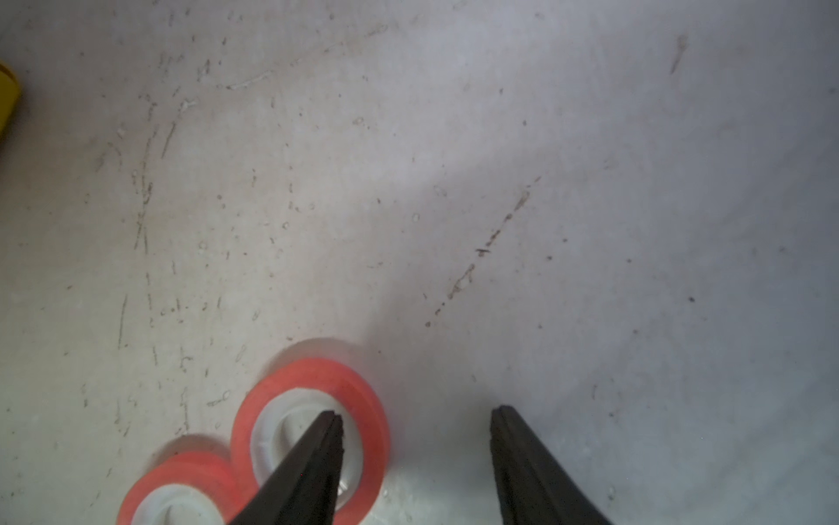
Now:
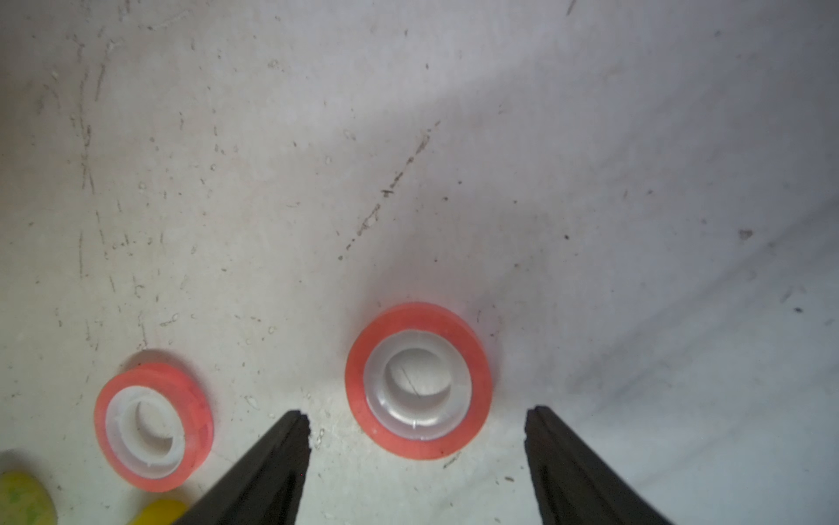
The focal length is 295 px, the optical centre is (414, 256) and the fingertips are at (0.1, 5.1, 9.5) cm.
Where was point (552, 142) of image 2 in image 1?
[666, 197]
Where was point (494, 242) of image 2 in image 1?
[608, 305]
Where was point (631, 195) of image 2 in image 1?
[761, 253]
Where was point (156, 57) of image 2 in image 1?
[232, 115]
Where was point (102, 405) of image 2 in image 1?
[126, 512]
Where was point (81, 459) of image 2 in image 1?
out of view
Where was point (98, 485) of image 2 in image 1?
out of view
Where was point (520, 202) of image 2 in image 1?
[634, 261]
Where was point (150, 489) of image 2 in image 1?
out of view
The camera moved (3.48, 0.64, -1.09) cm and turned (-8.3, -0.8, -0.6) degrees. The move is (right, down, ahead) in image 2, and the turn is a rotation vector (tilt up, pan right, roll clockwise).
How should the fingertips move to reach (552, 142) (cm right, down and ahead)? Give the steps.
In image 1: (666, 197)
Lens distortion: small
Corrected for the turn = (666, 197) rotated by (8.3, 0.8, 0.6) degrees = (685, 153)
Shift in x = 685 − 552 = 133 px
Pixels from centre = 685 − 414 = 271 px
Depth = (focal length × move right − pixels from centre × move ahead) ÷ shift = (295 × 3.48 − 271 × (-1.09)) ÷ 133 = (1026.6 − (-295.39)) ÷ 133 = 1321.99 ÷ 133 = 9.9 cm
Right of the camera ≈ 4.6 cm
Down from the camera ≈ -3.6 cm
Offset = (right, down, depth) − fingertips = (4.6, -3.6, 9.9) − (0.1, 5.1, 9.5) = (4.5, -8.7, 0.4) cm
Between the fingers? no
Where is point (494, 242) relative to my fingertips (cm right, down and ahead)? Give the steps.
In image 1: (608, 305)
Lens distortion: small
Corrected for the turn = (608, 305) rotated by (8.3, 0.8, 0.6) degrees = (611, 264)
Shift in x = 611 − 494 = 117 px
Pixels from centre = 611 − 414 = 197 px
Depth = (focal length × move right − pixels from centre × move ahead) ÷ shift = (295 × 3.48 − 197 × (-1.09)) ÷ 117 = (1026.6 − (-214.73)) ÷ 117 = 1241.33 ÷ 117 = 10.6 cm
Right of the camera = (x − centre x) × depth ÷ focal length = (494 − 414) × 10.6 ÷ 295 = 2.9 cm
Down from the camera = (y − centre y) × depth ÷ focal length = (242 − 256) × 10.6 ÷ 295 = -0.5 cm
Offset = (right, down, depth) − fingertips = (2.9, -0.5, 10.6) − (0.1, 5.1, 9.5) = (2.8, -5.6, 1.1) cm
Between the fingers? no
